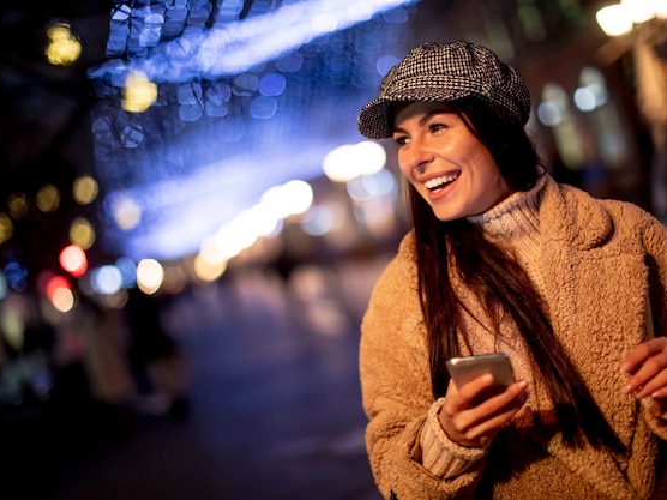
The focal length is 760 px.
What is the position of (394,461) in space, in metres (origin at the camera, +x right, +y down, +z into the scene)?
(0.18, 0.61, 2.20)

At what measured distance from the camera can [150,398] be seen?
13573mm

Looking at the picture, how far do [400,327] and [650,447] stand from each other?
2.65ft

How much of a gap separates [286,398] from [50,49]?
5.49 m

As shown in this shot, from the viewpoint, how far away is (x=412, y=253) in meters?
2.53

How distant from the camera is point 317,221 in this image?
194ft

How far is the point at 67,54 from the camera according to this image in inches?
256

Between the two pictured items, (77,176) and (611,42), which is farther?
(611,42)

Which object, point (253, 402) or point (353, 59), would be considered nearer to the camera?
point (253, 402)

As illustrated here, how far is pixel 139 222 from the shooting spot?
3019 cm

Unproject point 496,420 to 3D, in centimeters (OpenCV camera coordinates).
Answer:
(41, 43, 190)

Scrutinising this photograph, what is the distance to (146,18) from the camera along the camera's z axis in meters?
5.99

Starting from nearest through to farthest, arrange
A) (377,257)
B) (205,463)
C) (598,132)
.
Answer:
(205,463) → (598,132) → (377,257)

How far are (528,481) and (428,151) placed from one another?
3.36ft

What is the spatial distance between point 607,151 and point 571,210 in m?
25.8

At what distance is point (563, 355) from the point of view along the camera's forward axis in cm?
220

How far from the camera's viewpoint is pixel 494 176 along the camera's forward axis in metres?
2.35

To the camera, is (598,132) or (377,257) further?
(377,257)

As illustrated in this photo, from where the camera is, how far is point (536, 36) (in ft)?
93.7

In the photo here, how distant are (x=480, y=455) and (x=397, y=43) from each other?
14626 mm

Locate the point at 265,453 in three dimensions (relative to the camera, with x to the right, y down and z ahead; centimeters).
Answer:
(-70, 212, 790)

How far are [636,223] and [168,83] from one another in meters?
6.45

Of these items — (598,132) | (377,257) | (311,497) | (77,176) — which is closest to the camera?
(311,497)
